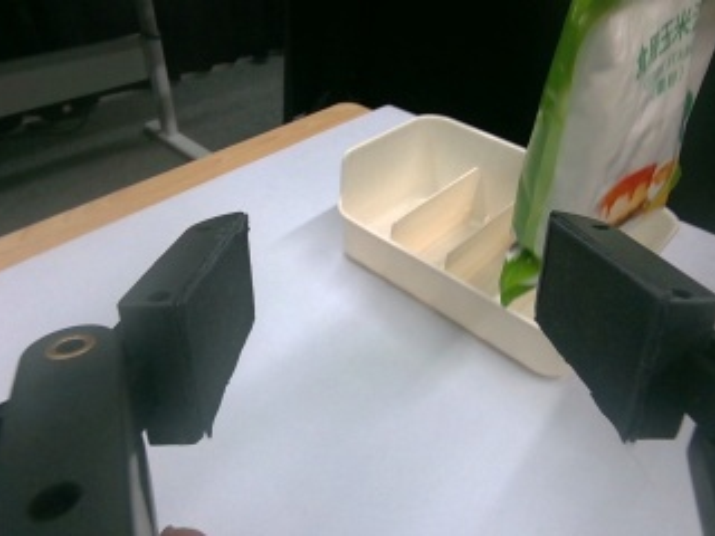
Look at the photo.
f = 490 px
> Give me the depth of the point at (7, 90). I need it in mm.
approx. 1471 mm
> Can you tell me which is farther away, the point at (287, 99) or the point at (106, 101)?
the point at (106, 101)
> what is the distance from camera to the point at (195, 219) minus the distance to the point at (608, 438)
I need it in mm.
approx. 150 mm
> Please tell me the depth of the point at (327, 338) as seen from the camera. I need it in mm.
approx. 364 mm
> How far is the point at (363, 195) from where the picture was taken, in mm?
approx. 431 mm
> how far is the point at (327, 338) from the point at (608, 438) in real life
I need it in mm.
approx. 203 mm
